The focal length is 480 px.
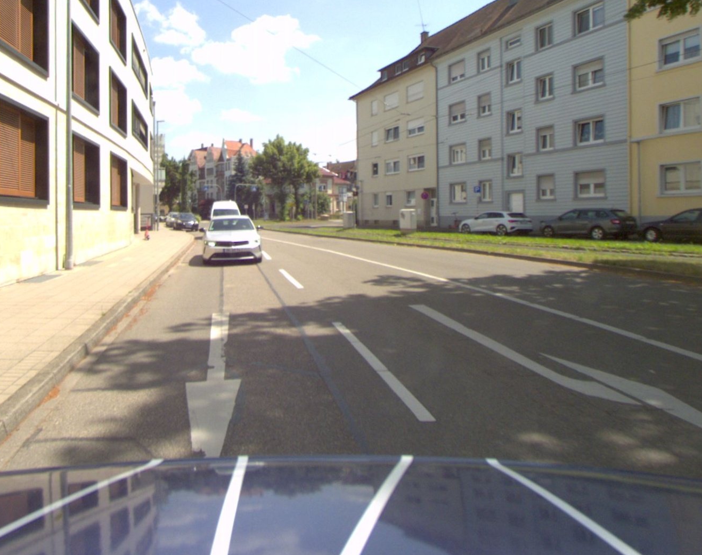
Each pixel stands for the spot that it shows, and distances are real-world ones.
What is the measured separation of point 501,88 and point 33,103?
104 feet

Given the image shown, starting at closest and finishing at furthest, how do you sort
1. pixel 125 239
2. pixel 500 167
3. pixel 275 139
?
pixel 125 239
pixel 500 167
pixel 275 139

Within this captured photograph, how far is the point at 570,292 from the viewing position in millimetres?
9562

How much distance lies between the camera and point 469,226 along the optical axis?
31545mm

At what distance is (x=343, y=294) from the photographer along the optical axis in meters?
9.39

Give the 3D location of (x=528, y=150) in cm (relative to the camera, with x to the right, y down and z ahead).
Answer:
(1065, -820, 3304)

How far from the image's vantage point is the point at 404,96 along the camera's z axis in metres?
43.3

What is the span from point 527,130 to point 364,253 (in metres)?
20.6

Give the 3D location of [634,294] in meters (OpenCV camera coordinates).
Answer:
(4.55, 0.18, 9.52)

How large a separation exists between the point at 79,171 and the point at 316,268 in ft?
24.3

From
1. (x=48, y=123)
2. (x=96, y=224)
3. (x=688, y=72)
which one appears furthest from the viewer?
(x=688, y=72)

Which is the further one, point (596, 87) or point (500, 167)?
point (500, 167)

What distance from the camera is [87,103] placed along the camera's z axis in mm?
13416

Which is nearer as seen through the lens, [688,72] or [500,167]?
[688,72]

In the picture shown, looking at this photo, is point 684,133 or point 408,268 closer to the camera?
point 408,268

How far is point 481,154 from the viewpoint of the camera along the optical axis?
3649 cm

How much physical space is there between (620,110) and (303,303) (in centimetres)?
2585

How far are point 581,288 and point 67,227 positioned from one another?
1089 centimetres

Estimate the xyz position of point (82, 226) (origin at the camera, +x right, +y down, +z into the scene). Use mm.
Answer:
(-7666, -1369, 12483)

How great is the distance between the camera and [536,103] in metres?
32.2

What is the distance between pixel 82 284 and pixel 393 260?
8809mm

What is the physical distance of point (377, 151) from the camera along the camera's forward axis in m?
47.6

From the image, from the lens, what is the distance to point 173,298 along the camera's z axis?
9.12 m
